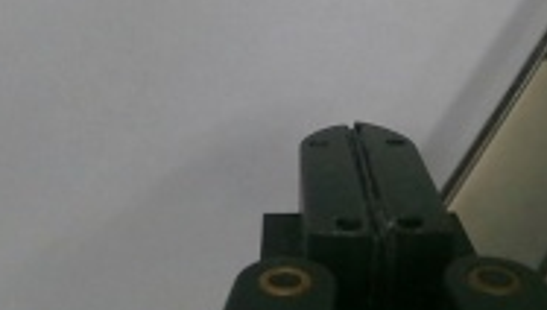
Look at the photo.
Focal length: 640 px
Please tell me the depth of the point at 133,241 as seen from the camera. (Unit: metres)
0.118 metres

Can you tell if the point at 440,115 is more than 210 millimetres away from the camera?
no

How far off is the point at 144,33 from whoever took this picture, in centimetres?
13.0 centimetres

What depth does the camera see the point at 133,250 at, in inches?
4.6 inches

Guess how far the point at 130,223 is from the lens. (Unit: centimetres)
11.9 centimetres

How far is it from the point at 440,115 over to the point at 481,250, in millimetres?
32 millimetres

